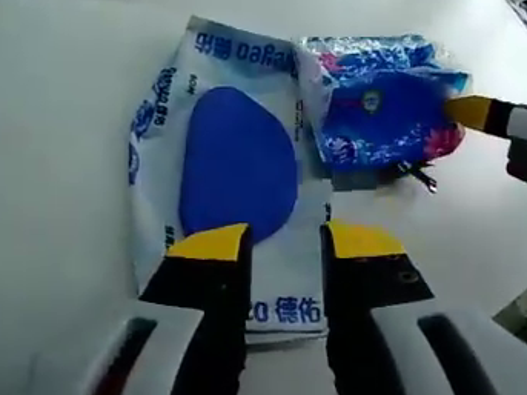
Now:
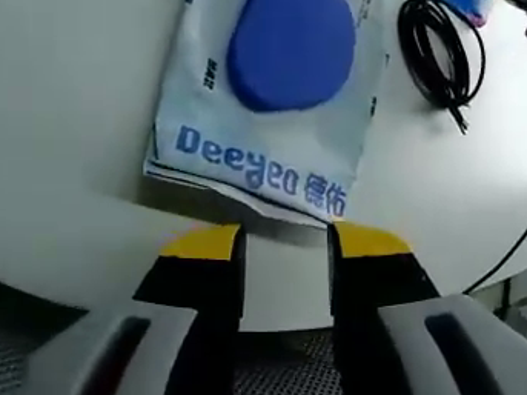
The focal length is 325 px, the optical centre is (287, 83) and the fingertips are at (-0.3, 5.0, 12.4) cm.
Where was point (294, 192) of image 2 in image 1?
[266, 318]
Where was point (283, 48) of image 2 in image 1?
[227, 195]
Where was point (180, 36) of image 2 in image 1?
[134, 220]
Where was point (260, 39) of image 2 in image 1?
[204, 194]
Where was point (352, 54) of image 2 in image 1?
[296, 171]
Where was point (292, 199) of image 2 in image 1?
[265, 324]
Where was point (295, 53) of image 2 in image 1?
[239, 195]
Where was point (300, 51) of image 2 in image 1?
[243, 191]
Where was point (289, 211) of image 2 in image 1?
[265, 334]
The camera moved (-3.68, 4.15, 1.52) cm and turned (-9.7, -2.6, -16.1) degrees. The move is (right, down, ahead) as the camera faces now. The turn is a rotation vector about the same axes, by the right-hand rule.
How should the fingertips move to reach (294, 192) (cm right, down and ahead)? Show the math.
In image 1: (266, 318)
Lens distortion: too large to triangulate
Depth by eye ≈ 13.8 cm
Right of the camera ≈ 0.3 cm
Down from the camera ≈ 4.8 cm
From the fingertips = (right, down, depth) − fingertips = (0.3, 4.8, 13.8) − (-0.3, 5.0, 12.4) = (0.6, -0.2, 1.4) cm
Is that point where the fingertips would close? maybe
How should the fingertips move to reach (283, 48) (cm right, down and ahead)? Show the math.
In image 1: (227, 195)
Lens distortion: too large to triangulate
Depth by eye ≈ 17.1 cm
Right of the camera = (x − centre x) × depth ÷ focal length = (283 − 287) × 17.1 ÷ 325 = -0.2 cm
Down from the camera = (y − centre y) × depth ÷ focal length = (48 − 83) × 17.1 ÷ 325 = -1.8 cm
From the fingertips = (right, down, depth) − fingertips = (-0.2, -1.8, 17.1) − (-0.3, 5.0, 12.4) = (0.1, -6.8, 4.7) cm
Is that point where the fingertips would close? no
